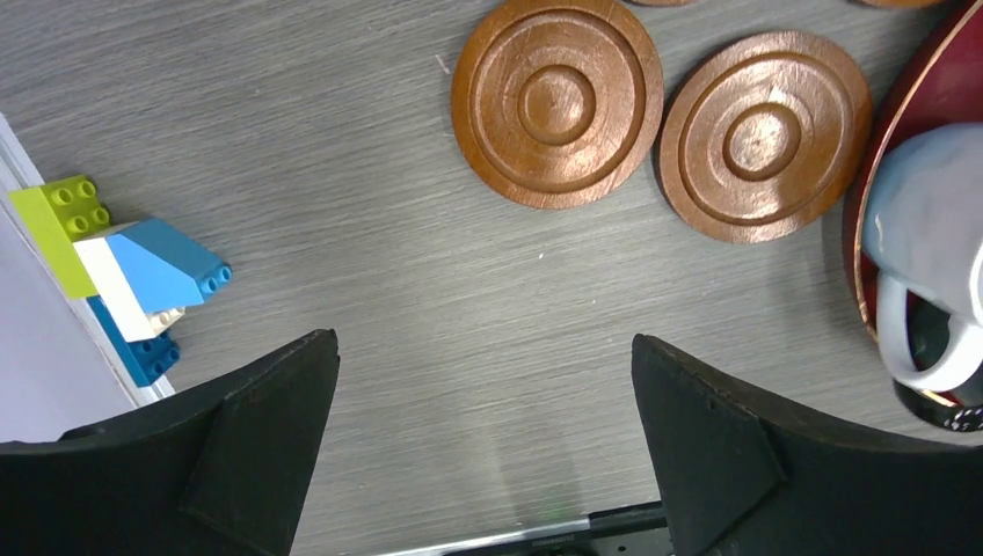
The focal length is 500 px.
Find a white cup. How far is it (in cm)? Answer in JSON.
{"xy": [923, 220], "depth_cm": 22.6}
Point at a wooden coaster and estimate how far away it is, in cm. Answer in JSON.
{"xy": [558, 75], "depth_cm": 25.7}
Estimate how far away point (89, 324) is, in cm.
37.1
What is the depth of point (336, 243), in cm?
30.2
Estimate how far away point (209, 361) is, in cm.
33.9
